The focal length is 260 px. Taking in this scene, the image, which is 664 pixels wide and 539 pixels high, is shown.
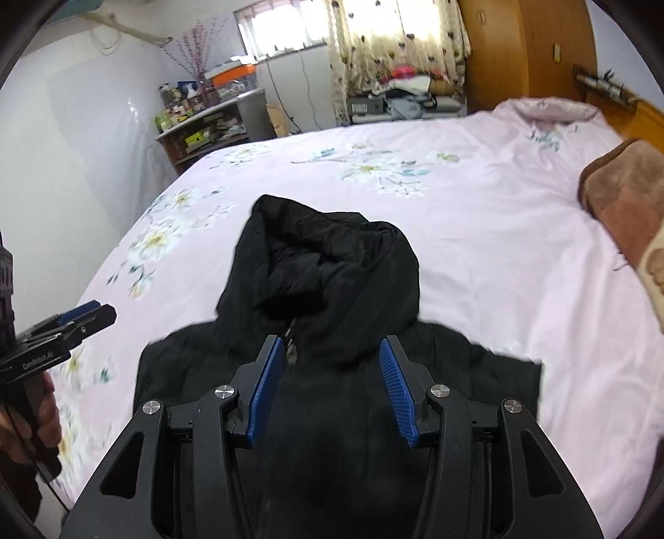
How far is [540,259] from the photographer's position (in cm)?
30.9

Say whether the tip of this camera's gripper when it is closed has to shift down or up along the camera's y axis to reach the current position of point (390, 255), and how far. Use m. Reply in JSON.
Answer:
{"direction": "up", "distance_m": 0.062}

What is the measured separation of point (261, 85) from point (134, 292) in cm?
168.8

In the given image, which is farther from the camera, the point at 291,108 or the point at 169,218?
the point at 291,108

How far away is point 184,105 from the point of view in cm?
129.5

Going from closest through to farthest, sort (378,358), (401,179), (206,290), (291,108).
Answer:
(378,358) < (206,290) < (401,179) < (291,108)

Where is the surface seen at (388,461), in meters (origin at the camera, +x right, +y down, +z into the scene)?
(0.051, 0.158, 0.174)

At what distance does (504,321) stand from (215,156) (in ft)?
3.734

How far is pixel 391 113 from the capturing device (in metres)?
1.179

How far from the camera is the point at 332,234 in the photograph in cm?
38.8

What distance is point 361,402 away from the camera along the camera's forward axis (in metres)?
0.225

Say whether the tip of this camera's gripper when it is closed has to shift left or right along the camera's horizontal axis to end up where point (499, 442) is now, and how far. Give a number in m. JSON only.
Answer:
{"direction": "right", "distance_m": 0.052}

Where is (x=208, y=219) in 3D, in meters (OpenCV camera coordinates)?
(-0.300, -0.144, 0.572)

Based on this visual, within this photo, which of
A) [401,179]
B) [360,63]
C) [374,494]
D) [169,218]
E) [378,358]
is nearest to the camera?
[374,494]

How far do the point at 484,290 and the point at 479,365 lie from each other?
0.420 feet

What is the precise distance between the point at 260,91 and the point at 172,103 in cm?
68.1

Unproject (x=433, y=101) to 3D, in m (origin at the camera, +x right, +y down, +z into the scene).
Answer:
(0.577, -0.977, 1.080)

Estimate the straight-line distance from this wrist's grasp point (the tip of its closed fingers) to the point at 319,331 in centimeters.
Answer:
15.6

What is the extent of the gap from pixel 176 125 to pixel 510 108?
1882mm

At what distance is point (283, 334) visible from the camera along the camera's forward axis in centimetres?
30.0

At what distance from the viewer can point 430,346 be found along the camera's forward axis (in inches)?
9.63

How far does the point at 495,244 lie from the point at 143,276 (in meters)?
0.707

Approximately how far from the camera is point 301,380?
10.07 inches

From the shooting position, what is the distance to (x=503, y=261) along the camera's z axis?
1.071ft

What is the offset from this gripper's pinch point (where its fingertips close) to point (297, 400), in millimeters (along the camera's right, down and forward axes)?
(-33, 88, 108)

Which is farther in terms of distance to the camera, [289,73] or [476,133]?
[289,73]

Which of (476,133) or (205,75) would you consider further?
(205,75)
